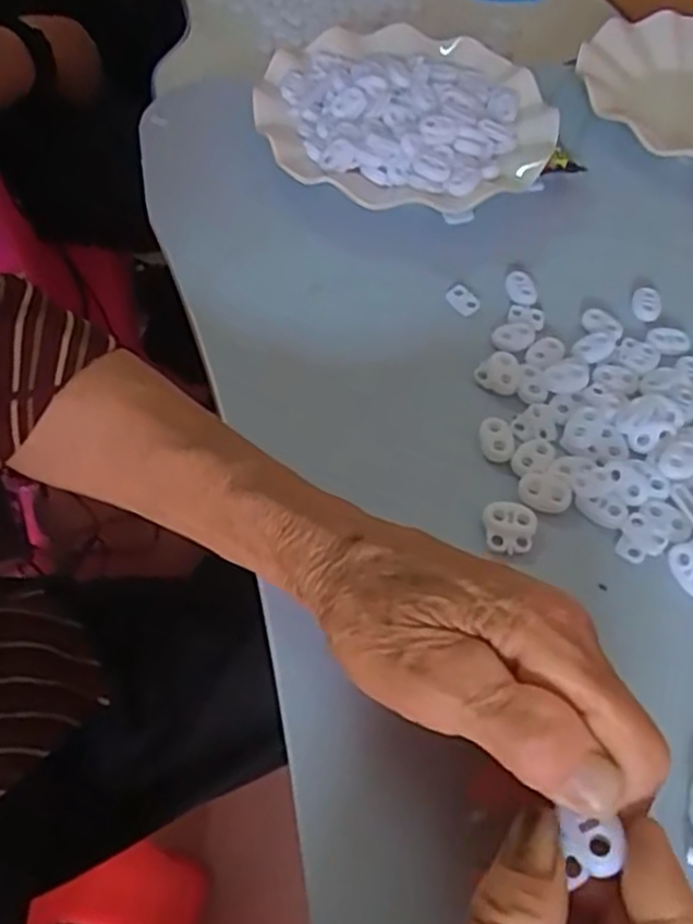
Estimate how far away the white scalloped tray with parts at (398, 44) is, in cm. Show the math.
Opposite edges: (253, 100), (558, 138)
Actual span: about 18.6 cm
Span in the image = sqrt((558 - 253)^2 + (138 - 100)^2) = 307 px
Focal length: about 780 px
Depth = focal length * actual span / span in the image = 780 * 18.6 / 307 = 47.3 cm
